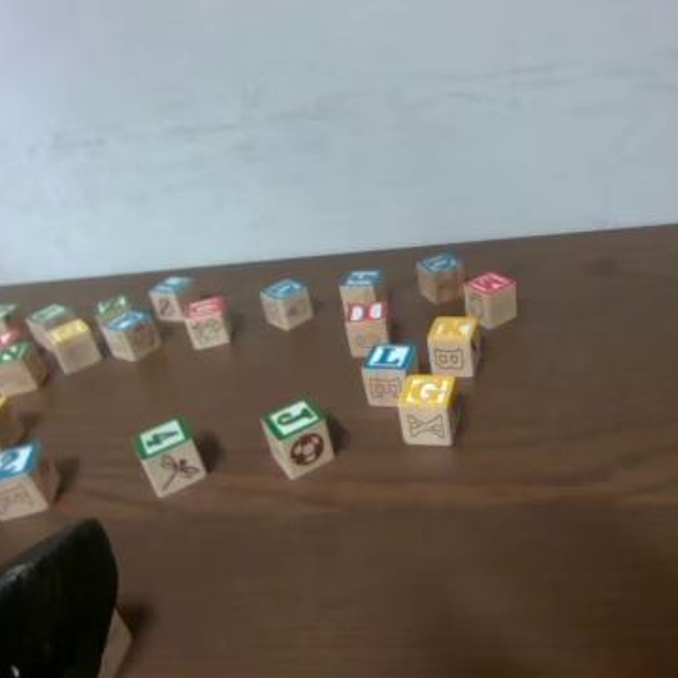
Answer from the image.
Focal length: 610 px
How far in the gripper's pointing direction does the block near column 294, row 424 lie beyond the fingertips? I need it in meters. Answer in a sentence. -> The remaining forward travel before the fingers are even with the block near column 294, row 424 is 0.226 m.
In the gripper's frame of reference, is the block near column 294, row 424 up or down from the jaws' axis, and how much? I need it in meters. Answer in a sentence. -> The TCP, moving up or down in the gripper frame to center on the block near column 294, row 424, needs to go 0.120 m down.
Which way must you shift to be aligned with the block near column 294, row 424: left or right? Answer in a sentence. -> The block near column 294, row 424 lies to the gripper's left.
